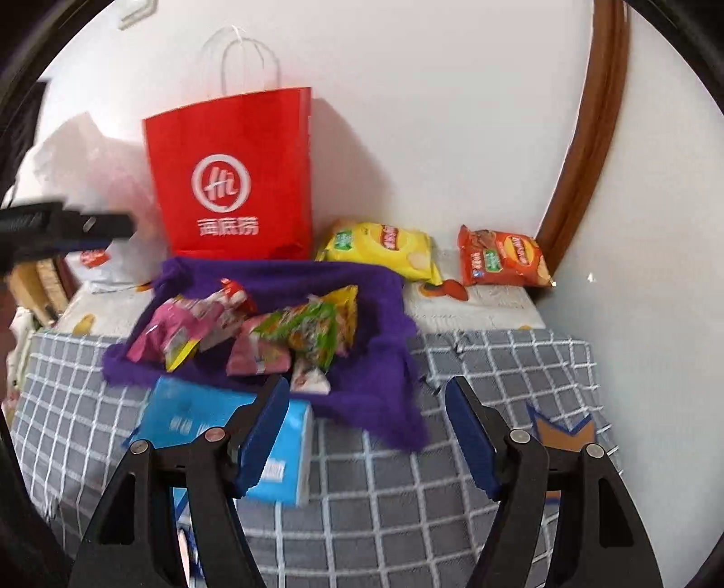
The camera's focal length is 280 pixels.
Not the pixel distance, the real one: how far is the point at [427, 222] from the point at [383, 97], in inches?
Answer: about 9.5 inches
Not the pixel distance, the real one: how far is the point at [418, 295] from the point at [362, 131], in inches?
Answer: about 10.5 inches
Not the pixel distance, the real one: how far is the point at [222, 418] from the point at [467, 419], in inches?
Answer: about 7.5 inches
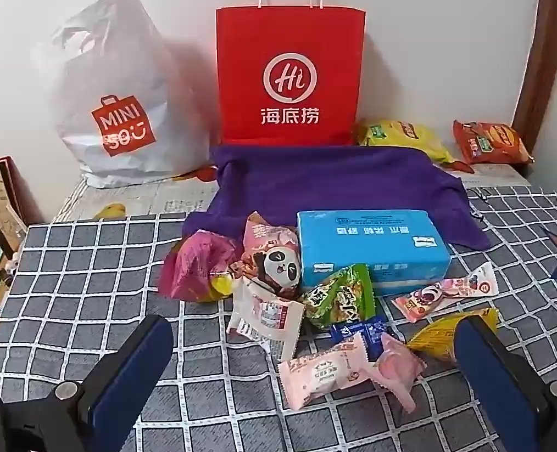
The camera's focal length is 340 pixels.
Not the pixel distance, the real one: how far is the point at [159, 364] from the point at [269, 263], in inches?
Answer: about 8.4 inches
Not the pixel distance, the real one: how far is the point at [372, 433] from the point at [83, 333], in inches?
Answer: about 11.7 inches
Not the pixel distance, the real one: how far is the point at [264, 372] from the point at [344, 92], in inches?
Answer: about 17.2 inches
